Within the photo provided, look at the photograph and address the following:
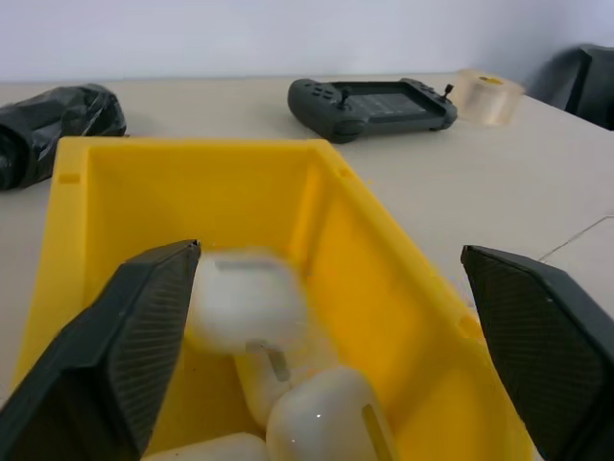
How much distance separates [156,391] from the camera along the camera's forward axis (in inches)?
2.72

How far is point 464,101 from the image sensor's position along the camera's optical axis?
0.64 metres

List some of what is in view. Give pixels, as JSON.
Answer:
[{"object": "white case", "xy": [246, 299]}]

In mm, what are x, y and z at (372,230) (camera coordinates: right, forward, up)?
(30, 167, 1)

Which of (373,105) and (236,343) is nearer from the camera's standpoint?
(236,343)

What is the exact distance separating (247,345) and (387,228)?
79mm

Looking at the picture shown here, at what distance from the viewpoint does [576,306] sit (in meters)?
0.06

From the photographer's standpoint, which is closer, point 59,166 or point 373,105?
point 59,166

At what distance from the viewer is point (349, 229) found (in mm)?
184

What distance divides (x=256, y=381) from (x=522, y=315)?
0.12 metres

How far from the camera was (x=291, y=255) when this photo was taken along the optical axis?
0.772 feet

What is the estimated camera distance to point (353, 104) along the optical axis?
463mm

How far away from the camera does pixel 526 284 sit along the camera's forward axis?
73 millimetres

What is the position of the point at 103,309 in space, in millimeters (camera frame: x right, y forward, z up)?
(-33, 61, -12)

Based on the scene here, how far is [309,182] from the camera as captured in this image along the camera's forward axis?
212 mm

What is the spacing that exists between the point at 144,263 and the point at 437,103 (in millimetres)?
538

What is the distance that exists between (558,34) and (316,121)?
0.78 meters
